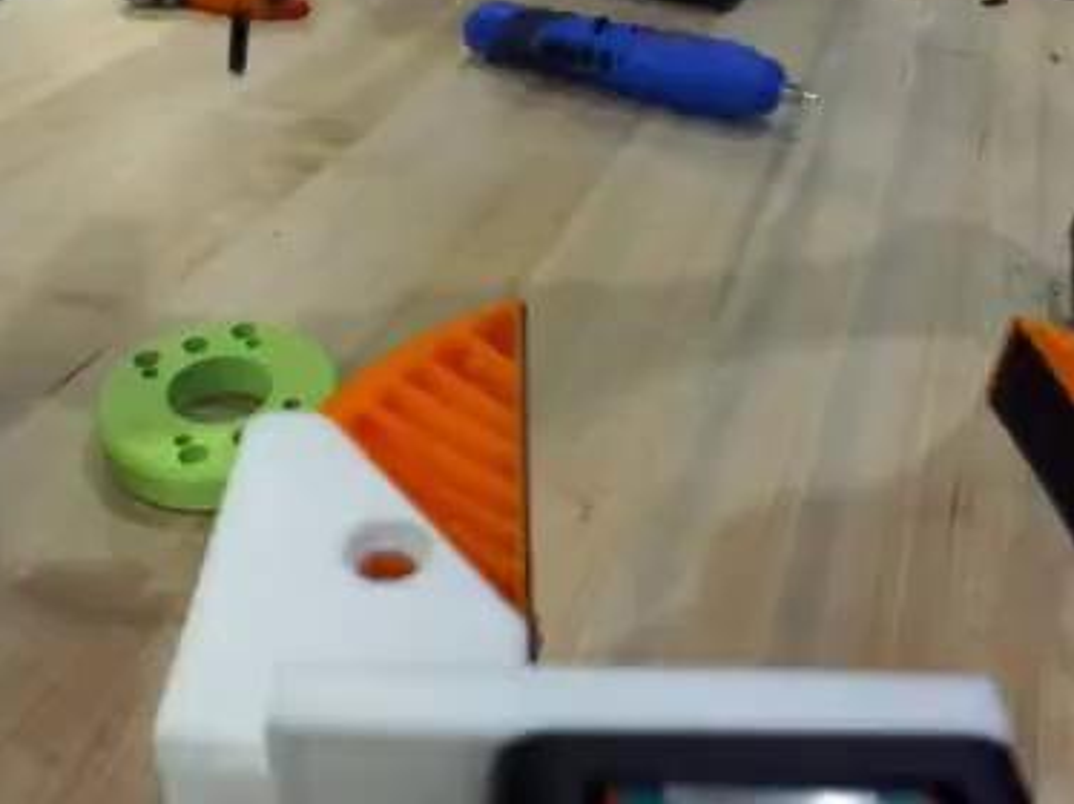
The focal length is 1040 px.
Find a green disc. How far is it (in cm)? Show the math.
Location: (216, 374)
Endpoints: (121, 482), (275, 324)
Size in the image = √((275 − 121)² + (482 − 324)²) = 221 px
Physical size ≈ 8.6 cm
Distance from the camera = focal length × physical size / size in the image = 1040 × 8.6 / 221 = 40.5 cm
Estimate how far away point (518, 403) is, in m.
0.17
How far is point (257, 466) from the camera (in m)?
0.14
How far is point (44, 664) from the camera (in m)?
0.32
